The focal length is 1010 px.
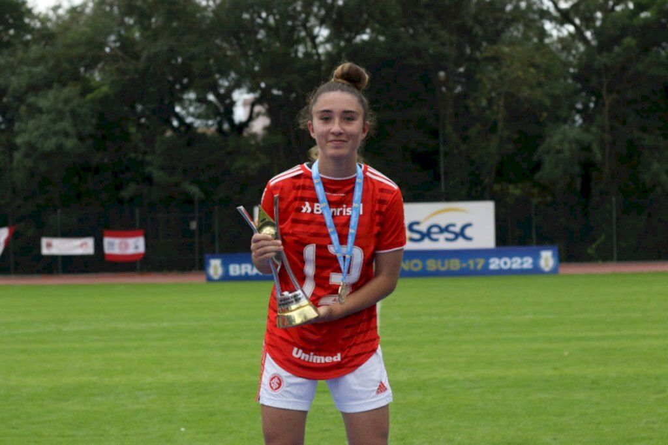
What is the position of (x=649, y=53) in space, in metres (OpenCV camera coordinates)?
(12.49, -6.71, 40.12)

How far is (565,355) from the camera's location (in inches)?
482

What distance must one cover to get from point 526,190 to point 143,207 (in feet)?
50.2

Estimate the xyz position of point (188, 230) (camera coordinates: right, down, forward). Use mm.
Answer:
(-5519, 284, 38344)

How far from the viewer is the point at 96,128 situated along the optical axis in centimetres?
4019

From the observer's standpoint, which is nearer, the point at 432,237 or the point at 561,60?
the point at 432,237

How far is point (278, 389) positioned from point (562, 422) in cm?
456

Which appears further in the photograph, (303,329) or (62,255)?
(62,255)

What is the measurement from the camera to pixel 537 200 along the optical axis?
39.8 m

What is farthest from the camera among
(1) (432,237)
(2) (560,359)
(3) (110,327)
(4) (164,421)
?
(1) (432,237)

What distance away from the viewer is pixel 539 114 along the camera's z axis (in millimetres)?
40531

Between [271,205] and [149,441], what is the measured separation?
4.09m

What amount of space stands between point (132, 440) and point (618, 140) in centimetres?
3477

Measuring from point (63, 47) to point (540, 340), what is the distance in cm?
3075

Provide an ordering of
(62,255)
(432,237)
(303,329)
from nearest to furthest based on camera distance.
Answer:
1. (303,329)
2. (432,237)
3. (62,255)

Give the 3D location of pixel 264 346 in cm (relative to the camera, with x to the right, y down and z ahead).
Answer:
(-32, 58, 470)

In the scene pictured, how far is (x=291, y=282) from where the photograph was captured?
4438 millimetres

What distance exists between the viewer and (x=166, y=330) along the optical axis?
16.3 metres

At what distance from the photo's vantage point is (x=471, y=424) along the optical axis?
8383mm

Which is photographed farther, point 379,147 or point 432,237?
point 379,147

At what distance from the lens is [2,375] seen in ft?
38.3

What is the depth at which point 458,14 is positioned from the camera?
1578 inches

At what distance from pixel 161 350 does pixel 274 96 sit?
87.1ft
